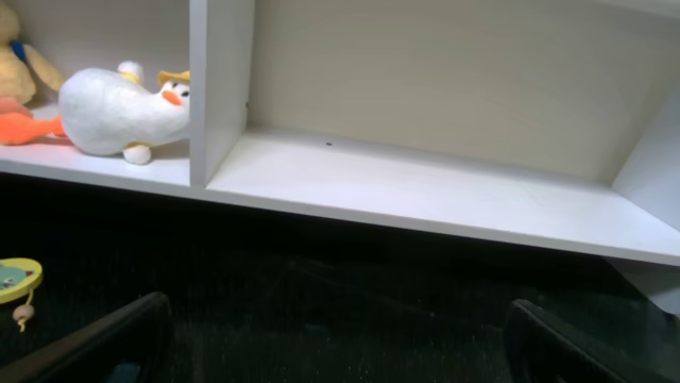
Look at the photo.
### Depth of the spot at (244, 296) from the viewer? [millimetres]
321 mm

### How far off is the spot at (658, 25) from whoever took this picture? [millimetres]
440 mm

### does the spot at (665, 112) sit closer to the lens than the spot at (165, 127) does
no

